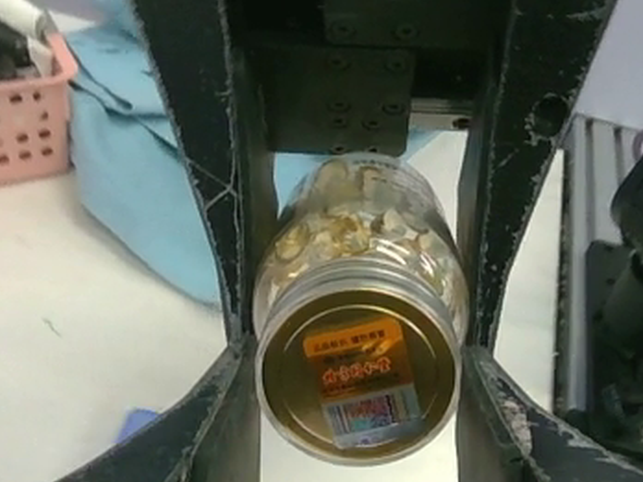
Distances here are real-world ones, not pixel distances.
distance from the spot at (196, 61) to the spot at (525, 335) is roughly 15.3 in
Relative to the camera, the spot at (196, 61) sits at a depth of 5.9 in.
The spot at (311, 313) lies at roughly 5.2 in from the camera.
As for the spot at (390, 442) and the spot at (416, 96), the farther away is the spot at (416, 96).
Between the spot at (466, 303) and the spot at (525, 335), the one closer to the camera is the spot at (466, 303).
